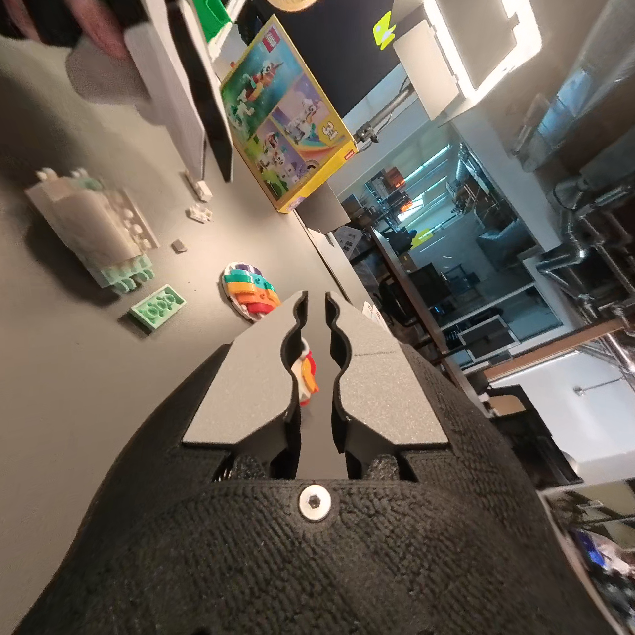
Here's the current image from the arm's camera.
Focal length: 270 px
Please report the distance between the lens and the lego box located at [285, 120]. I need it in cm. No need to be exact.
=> Estimated at 37 centimeters.
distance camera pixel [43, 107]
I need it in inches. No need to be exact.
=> Depth: 7 inches.
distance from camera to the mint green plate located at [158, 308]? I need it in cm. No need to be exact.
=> It's roughly 15 centimeters from the lens.
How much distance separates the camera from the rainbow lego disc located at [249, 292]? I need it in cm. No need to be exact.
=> Depth: 22 centimeters.
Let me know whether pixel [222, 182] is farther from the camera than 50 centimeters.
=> No.
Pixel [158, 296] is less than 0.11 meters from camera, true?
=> No.
